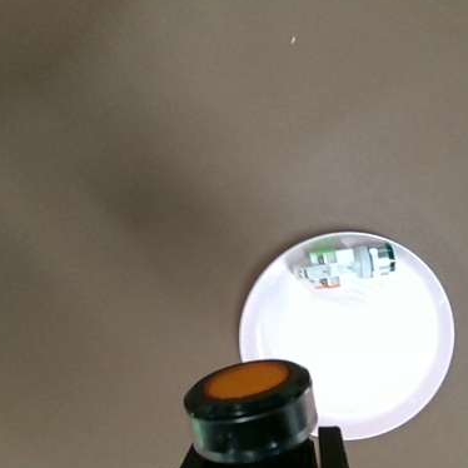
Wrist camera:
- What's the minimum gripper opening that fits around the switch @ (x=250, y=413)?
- 3.2cm
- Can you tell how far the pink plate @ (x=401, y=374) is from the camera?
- 43.3cm
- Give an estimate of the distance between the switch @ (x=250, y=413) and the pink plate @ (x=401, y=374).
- 33.6cm
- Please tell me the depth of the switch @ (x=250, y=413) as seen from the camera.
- 11.8cm
